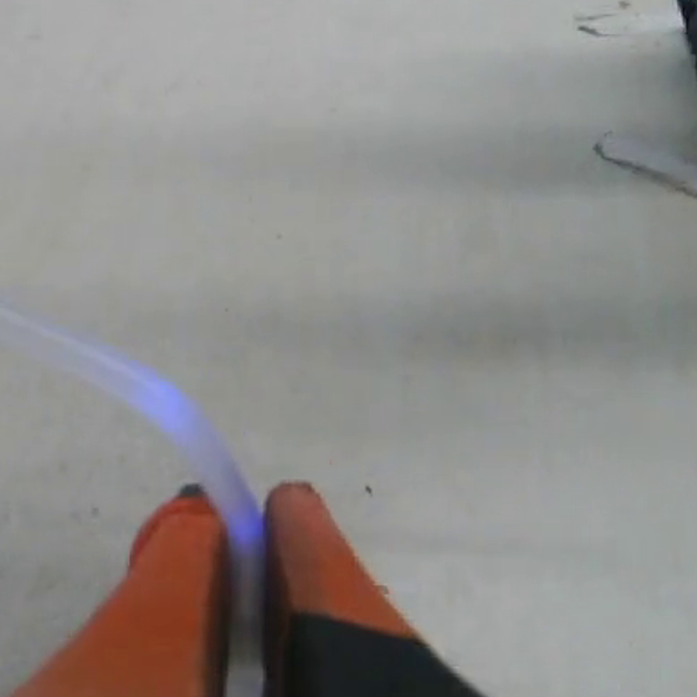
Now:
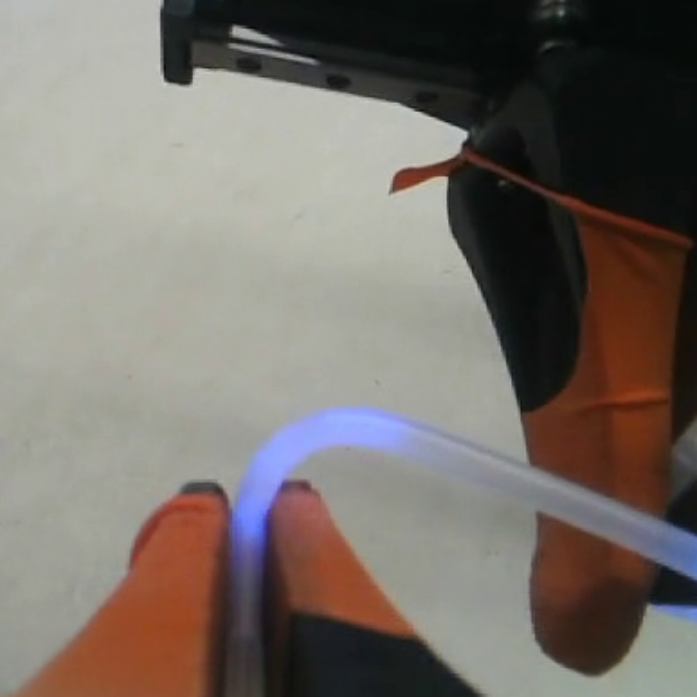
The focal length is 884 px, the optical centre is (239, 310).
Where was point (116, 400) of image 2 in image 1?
[17, 316]
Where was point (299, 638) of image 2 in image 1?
on the gripper
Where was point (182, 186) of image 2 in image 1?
[48, 79]
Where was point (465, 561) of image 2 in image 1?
[394, 394]
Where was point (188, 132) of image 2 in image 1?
[44, 19]
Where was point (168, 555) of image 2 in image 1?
on the gripper
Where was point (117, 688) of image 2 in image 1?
on the gripper
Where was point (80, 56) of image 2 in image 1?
out of view
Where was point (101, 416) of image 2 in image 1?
[5, 336]
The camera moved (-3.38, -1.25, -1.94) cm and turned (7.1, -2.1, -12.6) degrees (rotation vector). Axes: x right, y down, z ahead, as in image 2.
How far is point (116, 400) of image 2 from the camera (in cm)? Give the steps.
In image 1: (17, 316)
Lens distortion: small
Without the rotation = (17, 316) rotated by (-7.1, 2.1, 12.6) degrees = (42, 380)
Shift in x = 42 - 116 = -74 px
Pixels from centre = 42 - 239 = -197 px
Depth = (focal length * move right - pixels from centre * move ahead) / shift = (884 * (-3.38) - (-197) * (-1.94)) / (-74) = (-2987.92 - 382.18) / (-74) = -3370.1 / (-74) = 45.5 cm
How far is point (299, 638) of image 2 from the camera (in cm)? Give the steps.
In image 1: it moves with the camera, so can't triangulate
Estimated depth ≈ 7.8 cm
